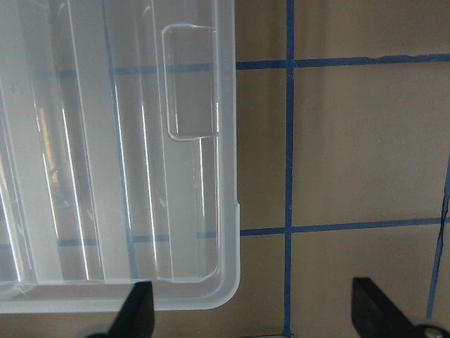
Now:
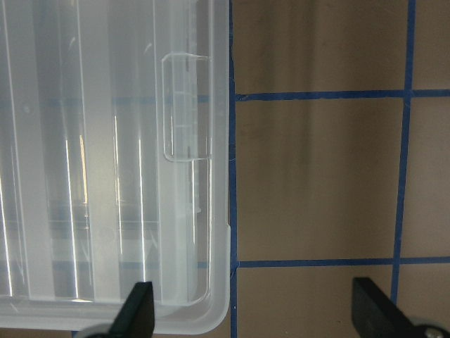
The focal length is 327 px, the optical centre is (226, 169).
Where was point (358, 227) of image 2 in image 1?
[250, 198]
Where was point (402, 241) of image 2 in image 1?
[293, 210]
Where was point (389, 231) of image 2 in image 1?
[280, 201]
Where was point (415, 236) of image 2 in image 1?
[306, 206]
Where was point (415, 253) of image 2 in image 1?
[307, 222]
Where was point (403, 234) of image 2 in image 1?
[294, 204]
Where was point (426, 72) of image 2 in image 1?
[308, 41]
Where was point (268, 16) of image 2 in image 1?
out of view
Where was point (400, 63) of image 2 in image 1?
[281, 31]
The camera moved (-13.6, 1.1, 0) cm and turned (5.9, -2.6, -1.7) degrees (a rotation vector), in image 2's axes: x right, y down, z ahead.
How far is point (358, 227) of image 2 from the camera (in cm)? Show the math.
Match in image 1: (250, 198)
Lens distortion: small
Without the rotation = (250, 198) rotated by (-5.9, 2.6, 1.7) degrees = (264, 234)
Disparity in x = 264 - 358 = -94 px
Pixels from centre = 264 - 226 = 38 px
Depth = (focal length · move right - pixels from centre · move ahead) / disparity = (327 · (-13.6) - 38 · 0) / (-94) = (-4447.2 - 0) / (-94) = -4447.2 / (-94) = 47.3 cm
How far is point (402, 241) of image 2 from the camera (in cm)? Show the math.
Match in image 1: (293, 210)
Lens distortion: small
Without the rotation = (293, 210) rotated by (-5.9, 2.6, 1.7) degrees = (308, 248)
Disparity in x = 308 - 402 = -94 px
Pixels from centre = 308 - 226 = 82 px
Depth = (focal length · move right - pixels from centre · move ahead) / disparity = (327 · (-13.6) - 82 · 0) / (-94) = (-4447.2 - 0) / (-94) = -4447.2 / (-94) = 47.3 cm
